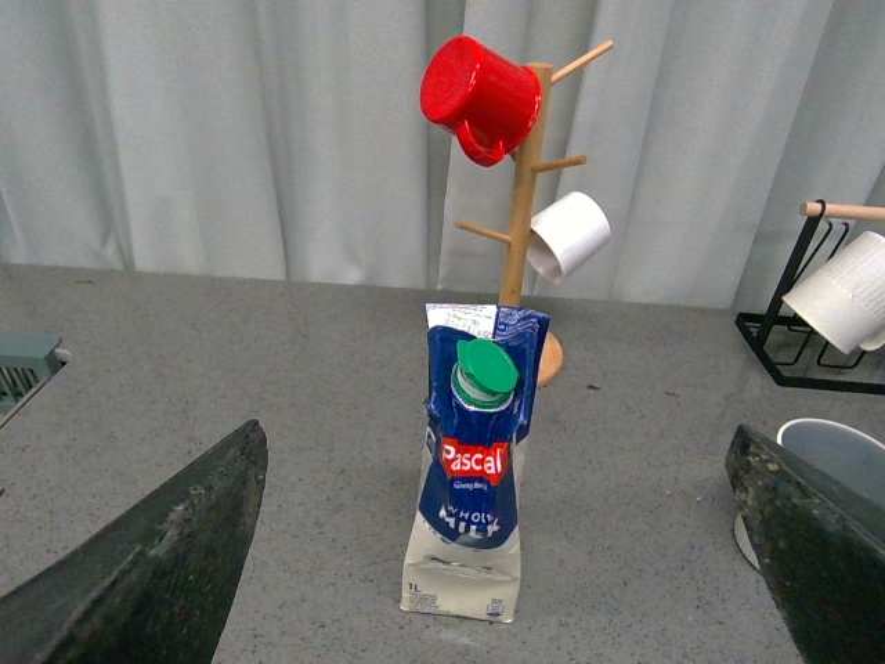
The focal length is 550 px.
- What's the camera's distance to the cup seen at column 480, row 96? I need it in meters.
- 0.401 m
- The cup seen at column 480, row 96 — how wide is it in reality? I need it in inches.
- 3.6 in
